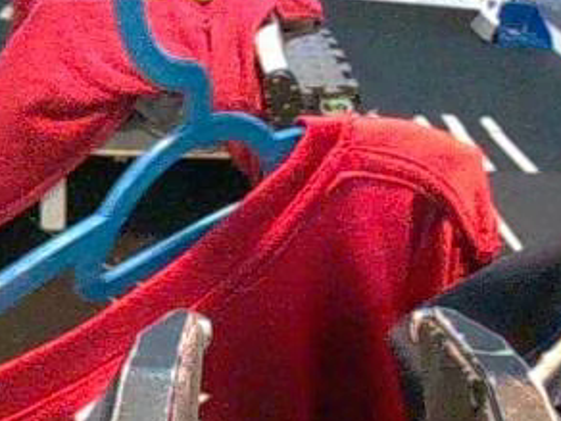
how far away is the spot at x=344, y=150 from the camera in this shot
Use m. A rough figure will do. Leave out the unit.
0.25
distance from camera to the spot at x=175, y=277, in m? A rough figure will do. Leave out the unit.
0.24
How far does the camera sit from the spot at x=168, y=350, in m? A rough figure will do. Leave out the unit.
0.10
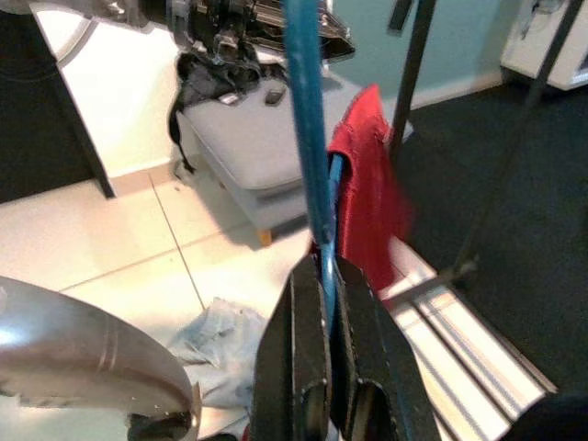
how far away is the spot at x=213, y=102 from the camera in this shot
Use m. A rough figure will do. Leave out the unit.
1.08
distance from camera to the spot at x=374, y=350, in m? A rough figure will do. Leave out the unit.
0.07
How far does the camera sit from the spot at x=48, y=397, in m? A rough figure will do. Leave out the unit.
0.36
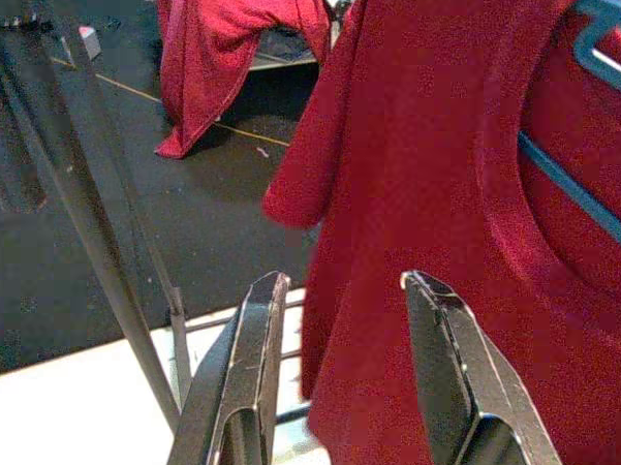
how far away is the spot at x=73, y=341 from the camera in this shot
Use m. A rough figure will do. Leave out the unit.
0.90
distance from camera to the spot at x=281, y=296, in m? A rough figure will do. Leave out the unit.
0.10
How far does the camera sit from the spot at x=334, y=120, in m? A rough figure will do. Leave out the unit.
0.36
